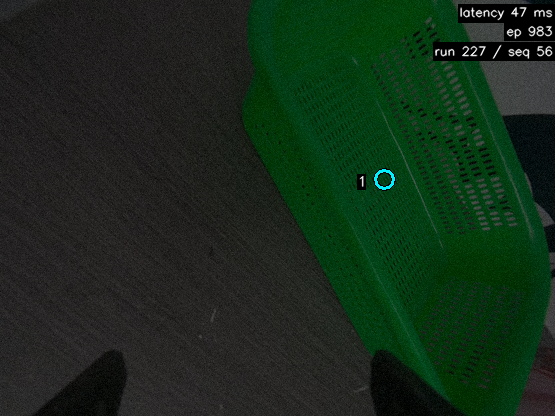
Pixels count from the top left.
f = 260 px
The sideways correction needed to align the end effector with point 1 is 0.187 m to the right.
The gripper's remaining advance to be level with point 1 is 0.259 m.
